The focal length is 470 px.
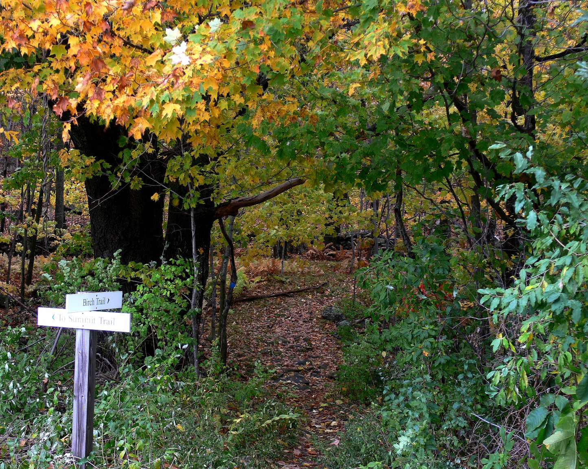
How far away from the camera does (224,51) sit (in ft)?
11.3

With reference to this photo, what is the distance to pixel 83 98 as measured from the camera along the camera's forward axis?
4.80m

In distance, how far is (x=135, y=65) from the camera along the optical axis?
13.7 feet

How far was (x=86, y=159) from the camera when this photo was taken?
6086 mm

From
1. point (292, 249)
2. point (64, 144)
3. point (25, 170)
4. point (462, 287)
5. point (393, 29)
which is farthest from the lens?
point (292, 249)

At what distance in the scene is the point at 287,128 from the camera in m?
5.46

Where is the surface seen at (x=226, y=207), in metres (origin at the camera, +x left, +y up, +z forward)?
(1.01, 0.40, 7.03)

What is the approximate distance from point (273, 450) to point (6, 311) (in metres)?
6.29

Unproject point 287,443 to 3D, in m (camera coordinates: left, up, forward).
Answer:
(0.08, -2.58, 5.79)

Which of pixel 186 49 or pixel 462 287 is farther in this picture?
pixel 462 287

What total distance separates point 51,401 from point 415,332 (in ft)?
10.7

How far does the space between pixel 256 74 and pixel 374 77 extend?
4.00 ft

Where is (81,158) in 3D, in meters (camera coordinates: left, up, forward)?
(2.80, 1.01, 6.20)

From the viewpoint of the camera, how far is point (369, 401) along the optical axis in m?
7.48

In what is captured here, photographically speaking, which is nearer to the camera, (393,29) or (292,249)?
(393,29)

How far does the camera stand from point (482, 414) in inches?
167

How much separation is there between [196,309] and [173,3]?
3.13 meters

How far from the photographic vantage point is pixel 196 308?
5.48m

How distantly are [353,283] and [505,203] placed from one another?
10175mm

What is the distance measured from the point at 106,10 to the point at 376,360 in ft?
20.9

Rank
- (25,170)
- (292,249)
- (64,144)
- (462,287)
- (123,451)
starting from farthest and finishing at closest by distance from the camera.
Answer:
(292,249)
(64,144)
(25,170)
(462,287)
(123,451)

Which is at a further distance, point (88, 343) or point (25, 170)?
point (25, 170)

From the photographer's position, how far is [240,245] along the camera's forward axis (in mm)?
10227
